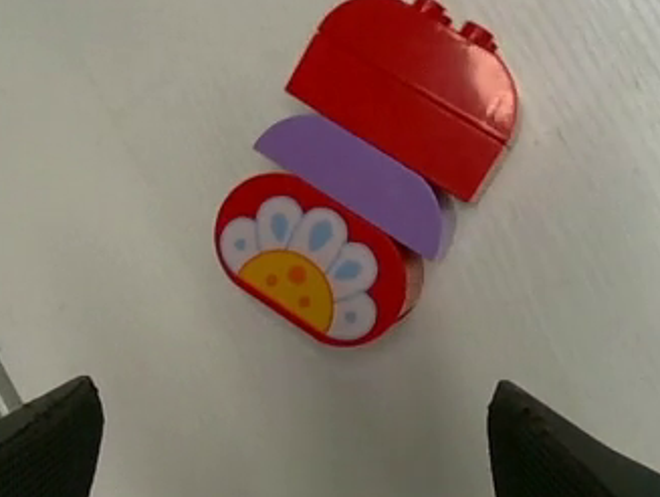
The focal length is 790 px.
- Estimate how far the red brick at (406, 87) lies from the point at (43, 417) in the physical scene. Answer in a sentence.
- That's roughly 142 mm.
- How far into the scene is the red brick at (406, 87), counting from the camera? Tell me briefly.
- 224 mm.
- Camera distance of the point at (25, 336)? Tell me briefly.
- 302 mm from the camera.
